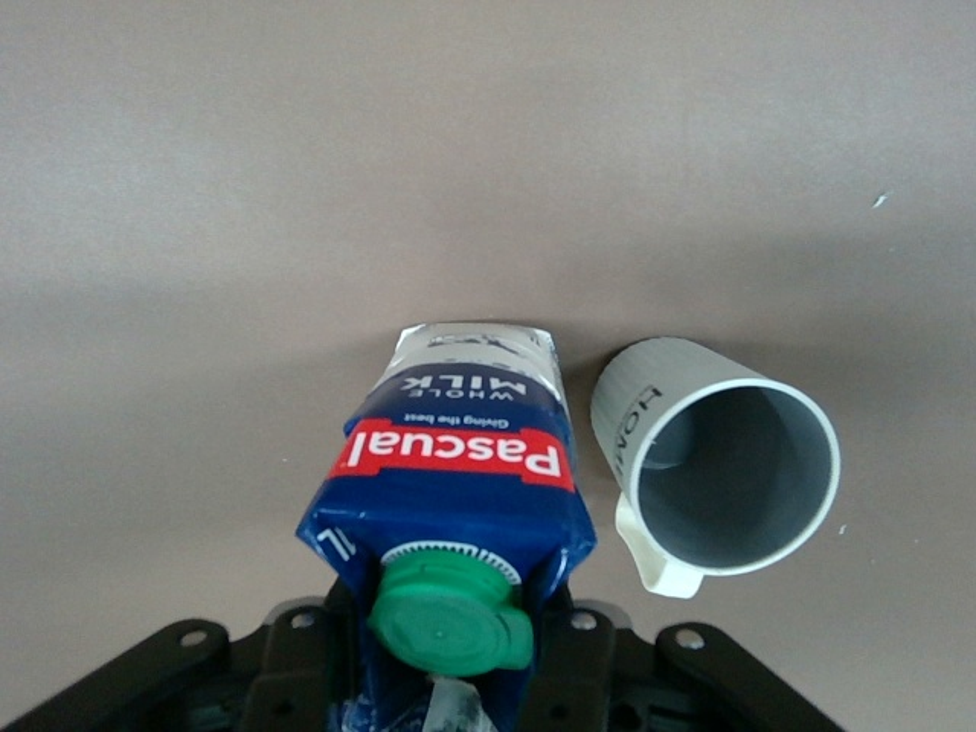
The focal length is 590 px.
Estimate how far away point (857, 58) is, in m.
0.278
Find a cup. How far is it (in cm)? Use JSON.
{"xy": [723, 456], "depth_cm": 29.9}
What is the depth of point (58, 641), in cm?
34.3
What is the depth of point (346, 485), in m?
0.127
